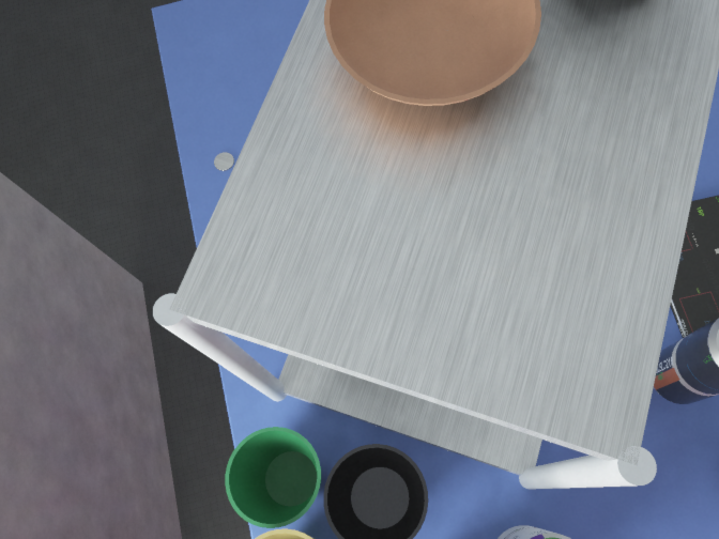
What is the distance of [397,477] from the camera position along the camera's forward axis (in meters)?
0.58

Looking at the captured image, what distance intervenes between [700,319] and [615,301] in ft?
1.10

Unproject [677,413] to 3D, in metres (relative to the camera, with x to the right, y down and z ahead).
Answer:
(0.290, 0.131, 0.580)

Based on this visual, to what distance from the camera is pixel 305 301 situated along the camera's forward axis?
336mm

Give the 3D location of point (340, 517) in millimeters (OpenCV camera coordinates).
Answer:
(-15, 203, 528)

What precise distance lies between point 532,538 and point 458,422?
0.467 feet

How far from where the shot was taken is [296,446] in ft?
1.85

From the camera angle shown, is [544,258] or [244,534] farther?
[244,534]

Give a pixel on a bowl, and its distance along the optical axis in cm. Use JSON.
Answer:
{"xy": [431, 45], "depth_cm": 37.7}

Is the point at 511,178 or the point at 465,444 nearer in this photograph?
the point at 511,178

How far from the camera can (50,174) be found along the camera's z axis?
166.5cm

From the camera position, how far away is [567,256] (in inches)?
13.10

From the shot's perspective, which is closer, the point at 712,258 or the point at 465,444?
the point at 465,444

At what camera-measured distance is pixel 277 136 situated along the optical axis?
1.212 ft

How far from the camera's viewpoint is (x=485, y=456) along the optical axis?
1.855 ft

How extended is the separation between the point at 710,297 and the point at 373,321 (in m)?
0.42

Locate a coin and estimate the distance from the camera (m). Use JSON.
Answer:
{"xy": [224, 162], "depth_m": 0.700}

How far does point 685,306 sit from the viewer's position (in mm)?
602

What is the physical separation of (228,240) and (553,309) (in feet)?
0.57
